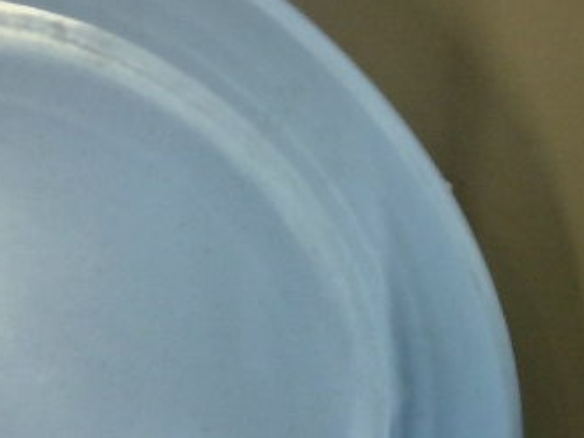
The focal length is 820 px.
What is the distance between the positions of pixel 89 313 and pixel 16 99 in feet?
0.134

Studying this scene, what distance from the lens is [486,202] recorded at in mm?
148

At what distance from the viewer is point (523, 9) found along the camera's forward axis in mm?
137

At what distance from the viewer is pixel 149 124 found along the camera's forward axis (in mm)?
145

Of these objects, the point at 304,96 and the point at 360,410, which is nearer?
the point at 304,96

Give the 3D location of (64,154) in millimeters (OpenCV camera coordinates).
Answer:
(-39, -11, 150)

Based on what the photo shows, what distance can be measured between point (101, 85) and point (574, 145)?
3.27 inches

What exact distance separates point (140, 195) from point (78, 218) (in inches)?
0.48

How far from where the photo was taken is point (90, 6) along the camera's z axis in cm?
13.7

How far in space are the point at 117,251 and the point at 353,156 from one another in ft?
0.161

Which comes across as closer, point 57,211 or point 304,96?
point 304,96

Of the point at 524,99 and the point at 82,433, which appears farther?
the point at 82,433

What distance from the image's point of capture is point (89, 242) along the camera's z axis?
15.5 centimetres

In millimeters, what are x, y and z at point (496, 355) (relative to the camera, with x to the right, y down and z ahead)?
(34, 23, 135)

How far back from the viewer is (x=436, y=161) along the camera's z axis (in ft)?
0.481

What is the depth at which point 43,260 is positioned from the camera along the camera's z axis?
157mm

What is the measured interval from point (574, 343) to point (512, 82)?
0.053 m

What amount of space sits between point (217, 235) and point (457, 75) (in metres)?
0.052

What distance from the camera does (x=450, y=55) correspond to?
14.0 cm

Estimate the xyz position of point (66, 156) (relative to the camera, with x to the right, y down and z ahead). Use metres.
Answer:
(-0.039, -0.011, 0.149)

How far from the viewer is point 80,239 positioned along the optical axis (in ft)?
0.507
